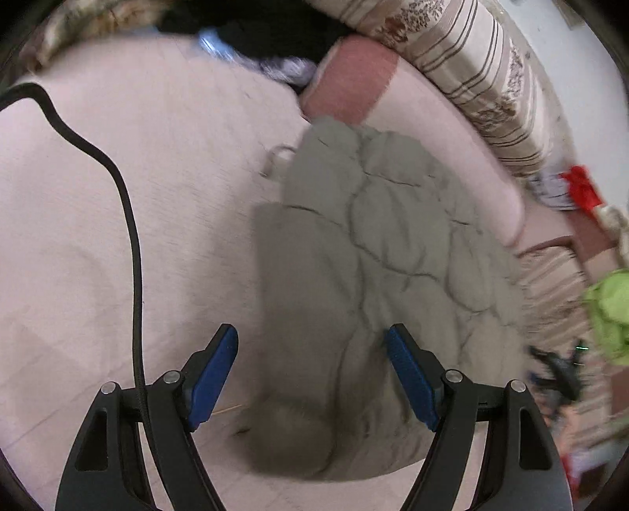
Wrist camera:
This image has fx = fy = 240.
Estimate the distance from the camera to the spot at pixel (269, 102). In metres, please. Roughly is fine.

I'd estimate 0.30 m.

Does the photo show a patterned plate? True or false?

False.

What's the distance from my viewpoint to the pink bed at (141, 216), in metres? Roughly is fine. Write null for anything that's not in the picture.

Roughly 0.15 m from the viewpoint.

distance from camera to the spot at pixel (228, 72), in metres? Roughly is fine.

The depth is 0.27 m.

